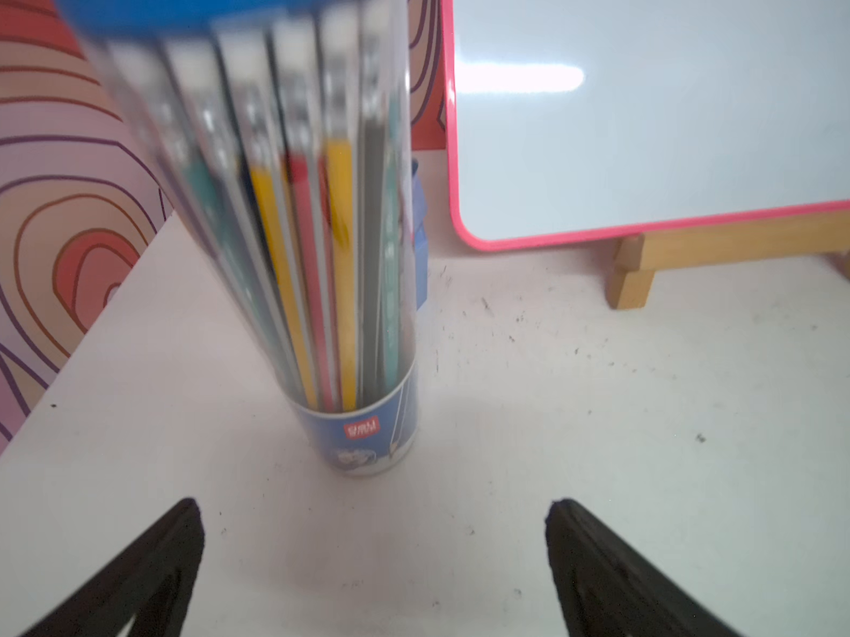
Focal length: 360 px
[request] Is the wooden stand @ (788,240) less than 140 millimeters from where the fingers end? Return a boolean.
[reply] False
